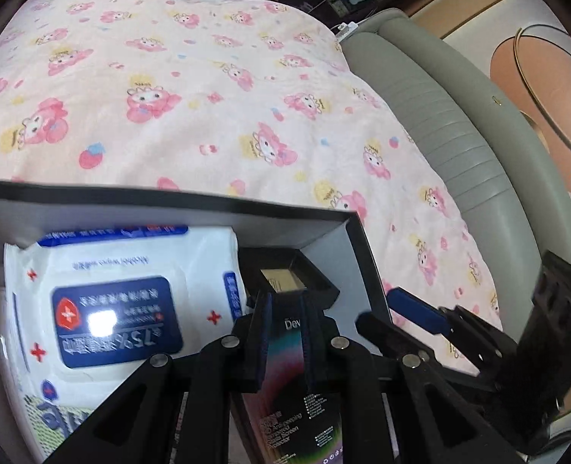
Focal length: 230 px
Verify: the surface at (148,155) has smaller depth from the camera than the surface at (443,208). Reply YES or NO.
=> YES.
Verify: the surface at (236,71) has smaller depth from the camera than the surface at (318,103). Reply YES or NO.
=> YES.
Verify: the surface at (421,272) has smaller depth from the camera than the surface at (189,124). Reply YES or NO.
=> NO.
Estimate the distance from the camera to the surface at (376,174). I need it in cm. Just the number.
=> 41.4
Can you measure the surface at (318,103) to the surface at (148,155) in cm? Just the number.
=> 37.0
